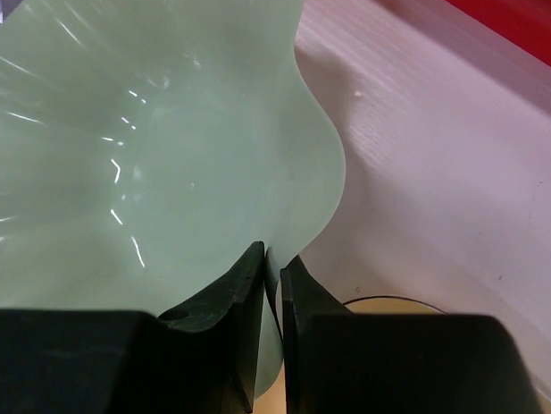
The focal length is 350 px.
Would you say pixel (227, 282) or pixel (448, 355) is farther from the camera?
Of pixel (227, 282) and pixel (448, 355), the more remote from the camera is pixel (227, 282).
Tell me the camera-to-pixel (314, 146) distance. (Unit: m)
From the lens, pixel (314, 146) is about 0.194 meters away.
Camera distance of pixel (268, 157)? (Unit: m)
Pixel (268, 157) is at a depth of 0.203 meters.
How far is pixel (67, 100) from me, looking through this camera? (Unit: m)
Seen from the camera, pixel (67, 100) lies at a depth of 0.211 meters.
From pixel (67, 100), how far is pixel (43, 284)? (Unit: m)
Pixel (43, 284) lies at a distance from pixel (67, 100) of about 0.111 meters.
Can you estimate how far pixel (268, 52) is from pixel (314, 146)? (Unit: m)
distance from pixel (314, 146) to pixel (268, 52) is roughly 0.057 meters
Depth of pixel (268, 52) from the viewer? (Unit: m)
The distance between the lens and pixel (268, 52) is 0.190 meters.
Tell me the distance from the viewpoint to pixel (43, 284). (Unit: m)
In this image, the depth of pixel (43, 284) is roughly 0.214 meters.
